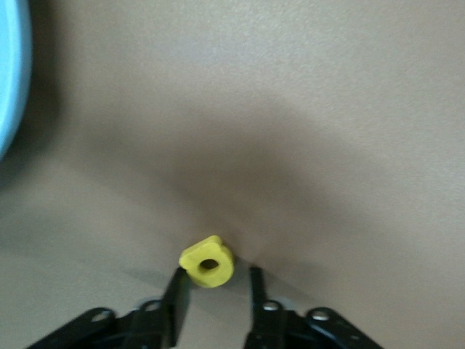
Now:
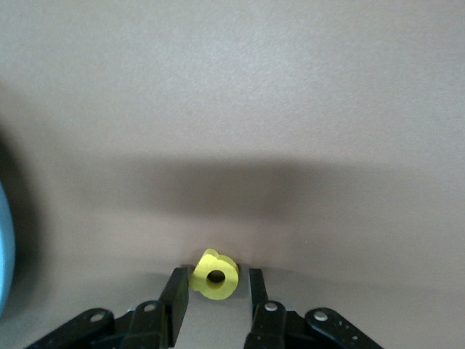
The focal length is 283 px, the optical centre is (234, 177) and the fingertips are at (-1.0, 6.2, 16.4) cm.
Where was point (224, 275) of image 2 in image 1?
[219, 263]
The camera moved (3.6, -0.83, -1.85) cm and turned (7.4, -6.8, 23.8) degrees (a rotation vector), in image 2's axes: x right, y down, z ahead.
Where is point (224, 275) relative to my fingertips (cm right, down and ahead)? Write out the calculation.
Same point in image 1: (219, 263)
Lens distortion: small
Without the rotation = (219, 263) rotated by (-7.4, 6.8, -23.8) degrees = (298, 296)
Disparity in x = 298 - 224 = 74 px
Pixels from centre = 298 - 234 = 64 px
Depth = (focal length · move right - pixels from centre · move ahead) / disparity = (283 · 3.6 - 64 · (-1.85)) / 74 = (1018.8 - (-118.4)) / 74 = 1137.2 / 74 = 15.4 cm
Right of the camera = (x - centre x) · depth / focal length = (224 - 234) · 15.4 / 283 = -0.5 cm
Down from the camera = (y - centre y) · depth / focal length = (275 - 177) · 15.4 / 283 = 5.3 cm
Offset = (right, down, depth) - fingertips = (-0.5, 5.3, 15.4) - (-1.0, 6.2, 16.4) = (0.5, -0.9, -1.0) cm
Would the fingertips close on that exact spot? yes
